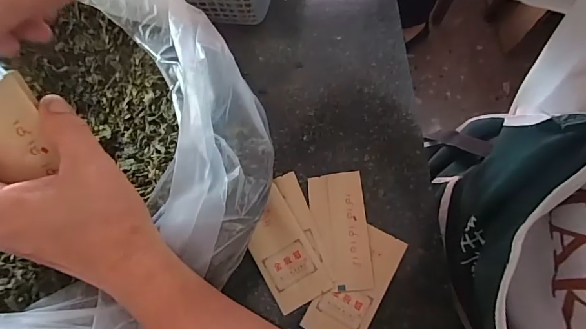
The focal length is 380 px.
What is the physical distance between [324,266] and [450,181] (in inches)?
7.04

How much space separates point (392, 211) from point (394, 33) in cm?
23.0

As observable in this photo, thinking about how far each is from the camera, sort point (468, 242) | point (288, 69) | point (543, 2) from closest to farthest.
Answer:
point (543, 2) < point (468, 242) < point (288, 69)

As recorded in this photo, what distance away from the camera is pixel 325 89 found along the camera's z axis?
1.424ft

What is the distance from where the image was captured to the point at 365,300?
336 millimetres

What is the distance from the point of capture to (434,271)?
35.2 cm

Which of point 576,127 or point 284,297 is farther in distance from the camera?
point 284,297

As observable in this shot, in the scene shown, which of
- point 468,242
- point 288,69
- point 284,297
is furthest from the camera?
point 288,69

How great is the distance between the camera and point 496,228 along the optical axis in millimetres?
264

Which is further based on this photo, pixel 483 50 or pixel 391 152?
pixel 483 50

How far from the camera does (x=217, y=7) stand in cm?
43.3

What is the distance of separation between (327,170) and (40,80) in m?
0.28

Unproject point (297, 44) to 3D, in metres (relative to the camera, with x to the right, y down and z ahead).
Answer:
(0.006, -0.147, 0.464)

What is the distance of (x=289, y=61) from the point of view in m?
0.45

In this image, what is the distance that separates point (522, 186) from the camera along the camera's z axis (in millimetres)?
256

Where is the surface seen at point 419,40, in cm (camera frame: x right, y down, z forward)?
(47.8, -46.5, 142.8)

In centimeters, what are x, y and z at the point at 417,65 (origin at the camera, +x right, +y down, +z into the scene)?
(45.5, -36.1, 138.2)

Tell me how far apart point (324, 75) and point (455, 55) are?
1147 mm

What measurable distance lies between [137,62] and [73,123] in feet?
0.41

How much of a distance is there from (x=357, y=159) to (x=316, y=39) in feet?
0.56

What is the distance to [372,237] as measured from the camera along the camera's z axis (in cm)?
35.5

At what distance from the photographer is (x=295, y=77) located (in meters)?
0.44

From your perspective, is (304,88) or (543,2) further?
(304,88)
